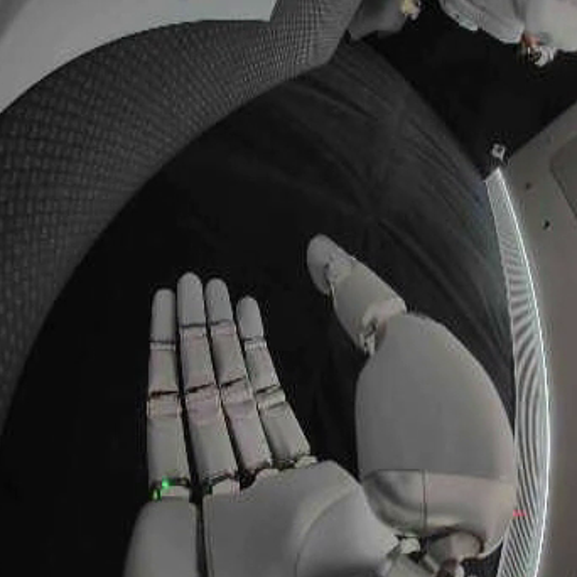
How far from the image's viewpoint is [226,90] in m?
0.285

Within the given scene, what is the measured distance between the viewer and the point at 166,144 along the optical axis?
24.0 cm

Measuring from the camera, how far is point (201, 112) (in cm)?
26.7

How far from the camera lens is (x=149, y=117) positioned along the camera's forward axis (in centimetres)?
19.1

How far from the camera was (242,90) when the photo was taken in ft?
1.050

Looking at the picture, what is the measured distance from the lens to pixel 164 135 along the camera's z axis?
229 mm

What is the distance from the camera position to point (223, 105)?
30.3 cm

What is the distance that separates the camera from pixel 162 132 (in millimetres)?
223
